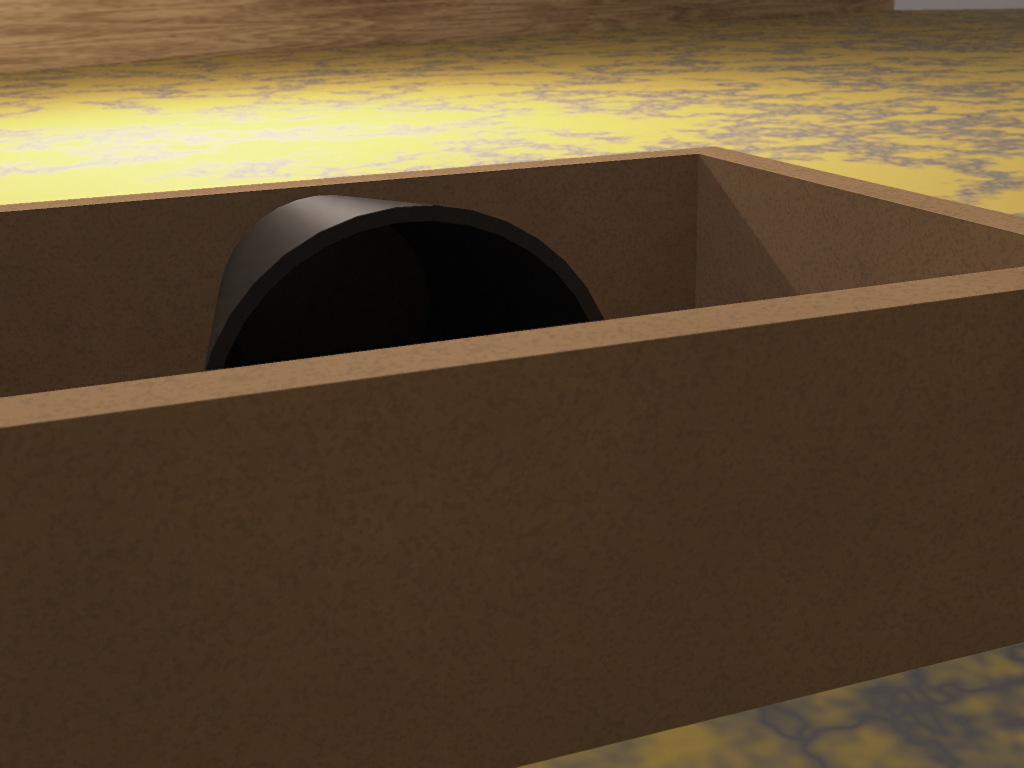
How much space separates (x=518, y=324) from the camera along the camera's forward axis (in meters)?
0.275

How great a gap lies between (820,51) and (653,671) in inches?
84.59

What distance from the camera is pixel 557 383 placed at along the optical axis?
0.591 ft

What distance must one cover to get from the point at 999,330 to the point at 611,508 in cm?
7.9

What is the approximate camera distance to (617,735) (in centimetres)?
20.5

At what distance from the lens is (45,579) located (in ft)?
0.534

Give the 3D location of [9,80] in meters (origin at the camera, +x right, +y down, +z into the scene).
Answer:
(-0.941, -0.568, 2.140)

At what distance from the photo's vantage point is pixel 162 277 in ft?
1.107

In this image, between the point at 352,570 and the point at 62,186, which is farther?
the point at 62,186

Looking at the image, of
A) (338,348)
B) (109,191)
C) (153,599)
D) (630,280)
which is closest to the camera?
(153,599)

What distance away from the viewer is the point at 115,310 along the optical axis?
336 mm

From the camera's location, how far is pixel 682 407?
0.189 meters

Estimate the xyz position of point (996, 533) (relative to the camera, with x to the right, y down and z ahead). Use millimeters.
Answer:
(94, 29, 221)

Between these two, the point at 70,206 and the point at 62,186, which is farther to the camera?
the point at 62,186

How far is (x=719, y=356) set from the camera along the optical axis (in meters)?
0.188

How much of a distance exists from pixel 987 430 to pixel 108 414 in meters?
0.154

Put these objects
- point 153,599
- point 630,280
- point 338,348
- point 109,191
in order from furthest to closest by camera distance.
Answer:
point 109,191 > point 630,280 > point 338,348 > point 153,599

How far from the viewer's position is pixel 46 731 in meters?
0.170

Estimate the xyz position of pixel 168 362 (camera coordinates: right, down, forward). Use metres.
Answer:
(-0.104, -0.007, 0.346)

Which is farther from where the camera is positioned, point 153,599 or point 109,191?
point 109,191

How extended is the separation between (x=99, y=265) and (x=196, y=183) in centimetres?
54.8

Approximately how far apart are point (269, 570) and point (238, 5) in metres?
2.825
